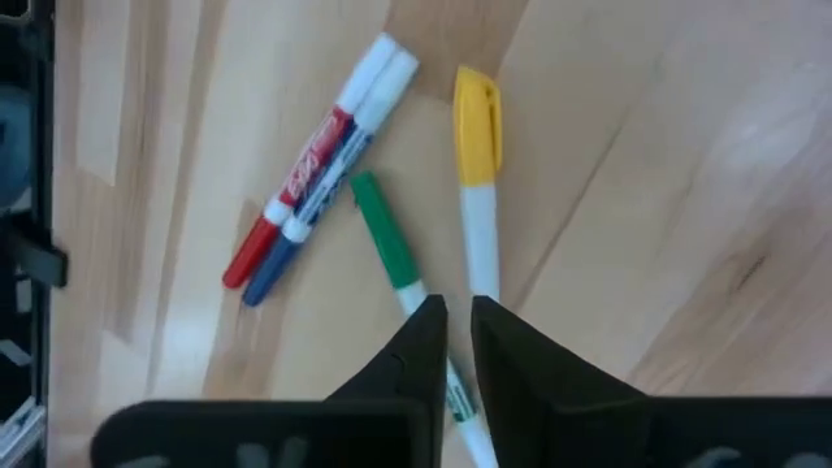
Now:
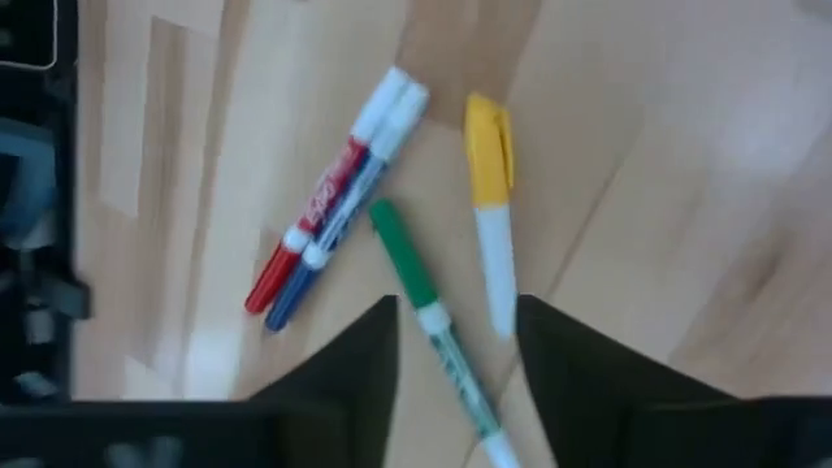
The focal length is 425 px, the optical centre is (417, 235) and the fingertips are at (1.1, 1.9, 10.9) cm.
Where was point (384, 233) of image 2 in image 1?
[365, 208]
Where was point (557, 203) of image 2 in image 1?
[544, 186]
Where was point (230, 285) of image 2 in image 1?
[209, 259]
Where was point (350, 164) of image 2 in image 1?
[334, 135]
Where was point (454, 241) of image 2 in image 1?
[437, 220]
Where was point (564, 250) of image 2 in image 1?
[549, 234]
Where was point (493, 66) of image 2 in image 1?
[486, 38]
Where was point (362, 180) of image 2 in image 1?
[345, 152]
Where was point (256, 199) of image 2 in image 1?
[238, 170]
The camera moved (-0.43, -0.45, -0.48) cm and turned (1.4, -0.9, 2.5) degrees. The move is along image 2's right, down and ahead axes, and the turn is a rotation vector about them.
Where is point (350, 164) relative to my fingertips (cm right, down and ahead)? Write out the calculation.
Match in image 1: (334, 135)
Lens distortion: small
Without the rotation = (334, 135) rotated by (-1.4, 0.9, -2.5) degrees = (337, 150)
Shift in y = 150 - 164 = -14 px
Pixels from centre = 150 - 235 = -85 px
Depth = (focal length * move down - pixels from centre * move ahead) / shift = (425 * (-0.45) - (-85) * (-0.48)) / (-14) = (-191.25 - 40.8) / (-14) = -232.05 / (-14) = 16.6 cm
Right of the camera = (x - centre x) * depth / focal length = (350 - 417) * 16.6 / 425 = -2.6 cm
Down from the camera = (y - centre y) * depth / focal length = (164 - 235) * 16.6 / 425 = -2.8 cm
From the fingertips = (right, down, depth) - fingertips = (-2.6, -2.8, 16.6) - (1.1, 1.9, 10.9) = (-3.7, -4.7, 5.7) cm
Between the fingers? no
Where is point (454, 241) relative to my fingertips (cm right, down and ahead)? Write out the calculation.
Match in image 1: (437, 220)
Lens distortion: small
Without the rotation = (437, 220) rotated by (-1.4, 0.9, -2.5) degrees = (443, 229)
Shift in y = 229 - 241 = -12 px
Pixels from centre = 229 - 235 = -6 px
Depth = (focal length * move down - pixels from centre * move ahead) / shift = (425 * (-0.45) - (-6) * (-0.48)) / (-12) = (-191.25 - 2.88) / (-12) = -194.13 / (-12) = 16.2 cm
Right of the camera = (x - centre x) * depth / focal length = (454 - 417) * 16.2 / 425 = 1.4 cm
Down from the camera = (y - centre y) * depth / focal length = (241 - 235) * 16.2 / 425 = 0.2 cm
From the fingertips = (right, down, depth) - fingertips = (1.4, 0.2, 16.2) - (1.1, 1.9, 10.9) = (0.3, -1.7, 5.3) cm
Between the fingers? no
